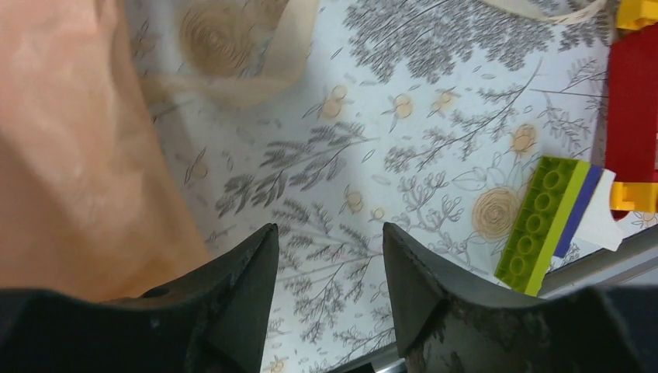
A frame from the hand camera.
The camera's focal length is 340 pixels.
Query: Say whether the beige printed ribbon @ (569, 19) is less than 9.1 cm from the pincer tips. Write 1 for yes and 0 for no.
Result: 0
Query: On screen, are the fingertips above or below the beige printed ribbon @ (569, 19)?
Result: below
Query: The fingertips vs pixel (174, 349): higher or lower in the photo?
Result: higher
